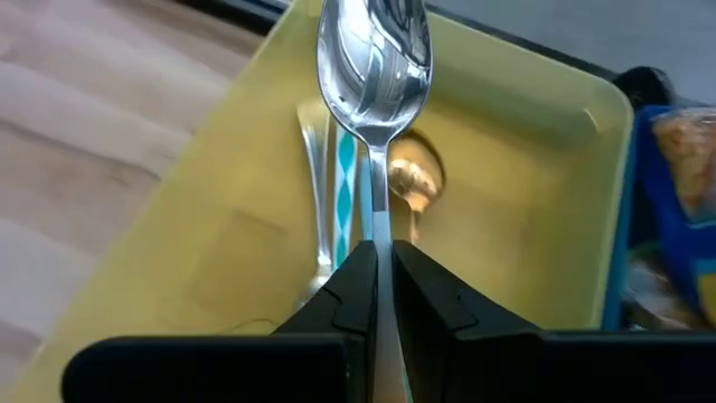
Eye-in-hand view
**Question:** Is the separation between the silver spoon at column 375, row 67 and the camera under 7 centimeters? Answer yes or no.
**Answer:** no

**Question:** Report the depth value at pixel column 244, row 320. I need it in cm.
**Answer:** about 20 centimeters

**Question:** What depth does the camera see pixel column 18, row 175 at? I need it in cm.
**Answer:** about 22 centimeters

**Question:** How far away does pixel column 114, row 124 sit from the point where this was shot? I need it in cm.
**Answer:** about 23 centimeters

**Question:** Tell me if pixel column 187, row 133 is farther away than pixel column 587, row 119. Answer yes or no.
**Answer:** yes

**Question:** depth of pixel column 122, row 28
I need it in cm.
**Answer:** about 26 centimeters

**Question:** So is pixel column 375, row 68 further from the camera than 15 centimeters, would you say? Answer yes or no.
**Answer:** no

